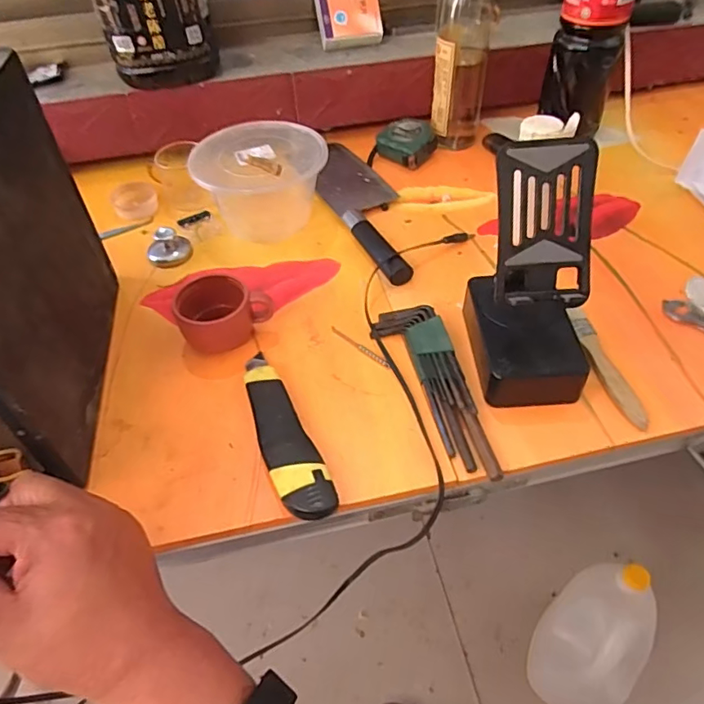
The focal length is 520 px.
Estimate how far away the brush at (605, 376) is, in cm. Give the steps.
Opposite edges: (569, 310), (645, 431)
True size across the line of sight ≈ 12.0 cm
Apparent size = sqrt((645 - 569)^2 + (431 - 310)^2) = 143 px
Distance = focal length * true size / apparent size = 520 * 12.0 / 143 = 43.6 cm
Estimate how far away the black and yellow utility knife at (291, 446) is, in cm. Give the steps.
Opposite edges: (246, 363), (324, 518)
True size across the line of sight ≈ 13.5 cm
Apparent size = sqrt((324 - 246)^2 + (518 - 363)^2) = 174 px
Distance = focal length * true size / apparent size = 520 * 13.5 / 174 = 40.3 cm
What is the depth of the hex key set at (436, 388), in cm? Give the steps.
Opposite edges: (396, 310), (502, 477)
True size across the line of sight ≈ 16.3 cm
Apparent size = sqrt((502 - 396)^2 + (477 - 310)^2) = 198 px
Distance = focal length * true size / apparent size = 520 * 16.3 / 198 = 42.8 cm
